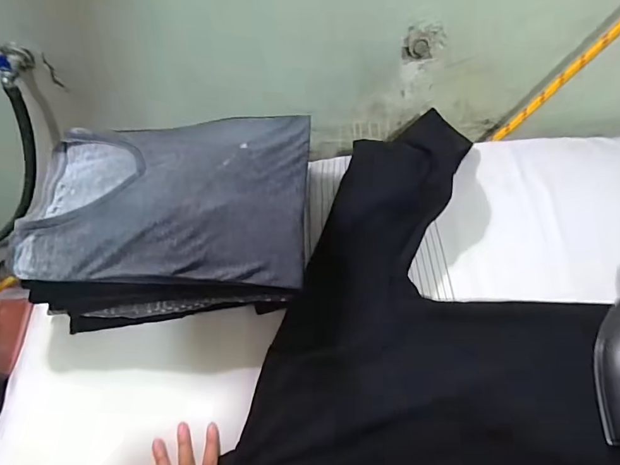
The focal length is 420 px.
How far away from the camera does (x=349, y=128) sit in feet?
2.696

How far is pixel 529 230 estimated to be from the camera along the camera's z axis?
584 mm

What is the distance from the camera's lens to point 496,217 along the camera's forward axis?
0.609 m

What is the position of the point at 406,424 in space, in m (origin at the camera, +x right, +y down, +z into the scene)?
(0.127, 0.252, 0.548)

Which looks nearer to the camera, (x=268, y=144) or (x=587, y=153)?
(x=268, y=144)

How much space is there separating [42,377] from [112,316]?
4.39 inches

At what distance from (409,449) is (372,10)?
626 mm

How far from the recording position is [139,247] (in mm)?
516

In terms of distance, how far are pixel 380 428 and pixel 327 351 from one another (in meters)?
0.119

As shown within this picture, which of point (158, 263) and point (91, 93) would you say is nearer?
point (158, 263)

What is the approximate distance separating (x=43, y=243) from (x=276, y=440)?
14.42 inches

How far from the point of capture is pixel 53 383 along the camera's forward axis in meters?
0.573

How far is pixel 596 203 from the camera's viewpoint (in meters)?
0.592

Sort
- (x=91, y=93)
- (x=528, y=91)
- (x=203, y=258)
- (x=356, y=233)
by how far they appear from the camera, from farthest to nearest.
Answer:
1. (x=91, y=93)
2. (x=528, y=91)
3. (x=356, y=233)
4. (x=203, y=258)

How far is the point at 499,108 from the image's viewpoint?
0.754 meters

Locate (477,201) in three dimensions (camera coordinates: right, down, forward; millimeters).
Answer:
(256, -48, 629)

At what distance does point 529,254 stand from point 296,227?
33.1cm

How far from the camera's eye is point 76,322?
0.610m

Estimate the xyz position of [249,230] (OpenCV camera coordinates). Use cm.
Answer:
(-7.0, -0.3, 50.9)

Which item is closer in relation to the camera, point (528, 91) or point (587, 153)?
point (587, 153)

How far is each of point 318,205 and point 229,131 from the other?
168 millimetres

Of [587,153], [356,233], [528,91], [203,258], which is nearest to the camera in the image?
[203,258]

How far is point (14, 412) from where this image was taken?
1.864ft
